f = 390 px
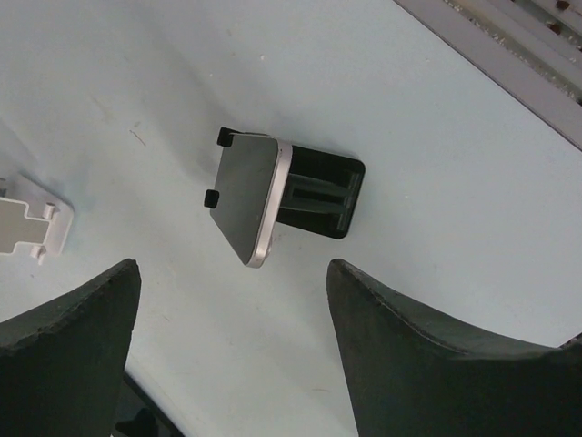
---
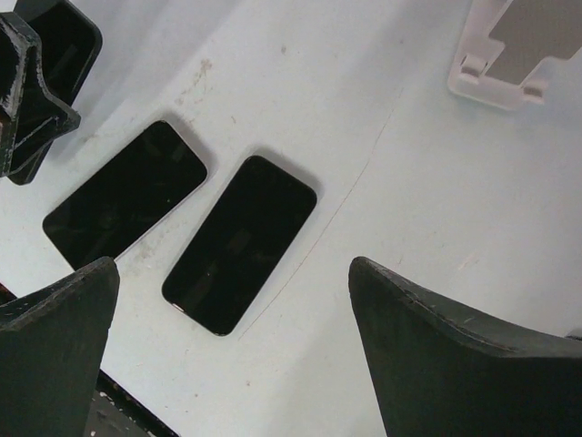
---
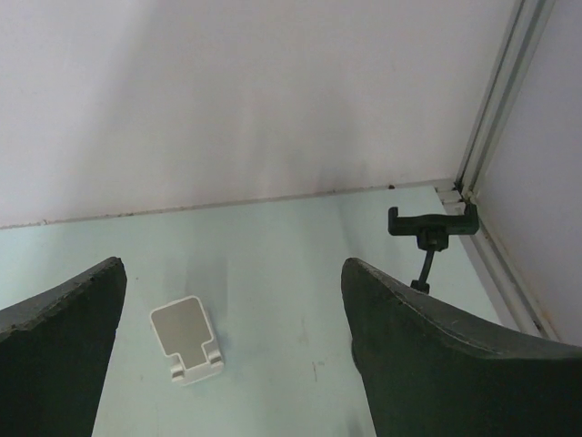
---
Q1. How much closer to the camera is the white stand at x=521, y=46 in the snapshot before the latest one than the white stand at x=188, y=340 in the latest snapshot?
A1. 0.196m

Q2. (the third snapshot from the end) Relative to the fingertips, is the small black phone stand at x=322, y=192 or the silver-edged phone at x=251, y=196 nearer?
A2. The silver-edged phone

